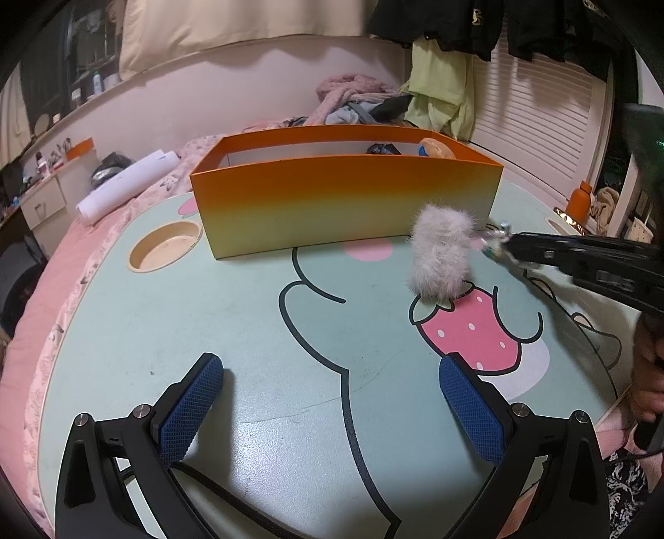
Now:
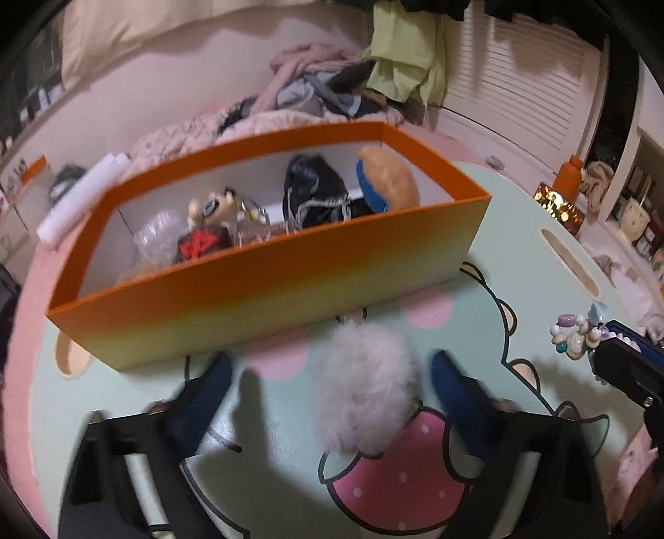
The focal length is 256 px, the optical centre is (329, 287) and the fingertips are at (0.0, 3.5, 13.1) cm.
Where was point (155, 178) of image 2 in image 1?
[251, 140]
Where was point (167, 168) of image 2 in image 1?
[260, 135]
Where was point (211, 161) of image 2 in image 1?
[294, 137]
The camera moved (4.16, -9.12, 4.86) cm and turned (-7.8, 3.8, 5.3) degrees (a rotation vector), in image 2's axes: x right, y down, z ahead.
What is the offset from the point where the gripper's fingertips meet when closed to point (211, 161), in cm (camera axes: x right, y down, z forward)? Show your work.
Same point in image 1: (294, 137)
Lens distortion: too large to triangulate
Estimated depth ≈ 16.3 cm
Right of the camera ≈ -9.0 cm
Down from the camera ≈ -9.7 cm
From the fingertips = (right, down, depth) - fingertips = (-9.0, -9.7, 16.3) - (0.0, 3.5, 13.1) = (-9.0, -13.2, 3.2) cm
Between the fingers? no
